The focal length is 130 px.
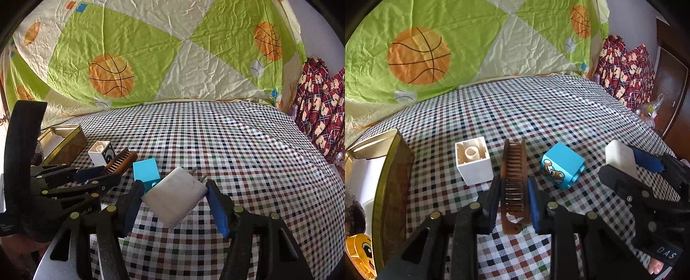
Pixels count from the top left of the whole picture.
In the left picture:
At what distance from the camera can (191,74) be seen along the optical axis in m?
0.355

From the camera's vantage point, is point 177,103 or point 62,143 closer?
point 62,143

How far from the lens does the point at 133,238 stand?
0.389ft

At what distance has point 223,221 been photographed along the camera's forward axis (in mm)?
70

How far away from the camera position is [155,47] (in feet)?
0.967

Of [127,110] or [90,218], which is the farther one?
[127,110]

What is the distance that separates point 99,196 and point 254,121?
0.373 metres

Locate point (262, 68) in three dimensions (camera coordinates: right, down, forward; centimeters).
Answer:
(30.5, -27.6, 32.2)

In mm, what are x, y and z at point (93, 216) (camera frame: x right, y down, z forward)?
(-54, 45, 68)

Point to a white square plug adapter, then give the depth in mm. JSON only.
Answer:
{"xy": [176, 200], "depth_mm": 100}

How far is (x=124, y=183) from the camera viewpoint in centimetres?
18.4

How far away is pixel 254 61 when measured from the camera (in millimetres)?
310

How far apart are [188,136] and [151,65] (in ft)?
0.815

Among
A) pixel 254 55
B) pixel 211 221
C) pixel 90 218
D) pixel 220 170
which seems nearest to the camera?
pixel 90 218

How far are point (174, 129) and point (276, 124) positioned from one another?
29.4cm

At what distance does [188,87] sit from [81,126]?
1.234 ft

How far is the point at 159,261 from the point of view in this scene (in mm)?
98

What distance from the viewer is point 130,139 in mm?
277
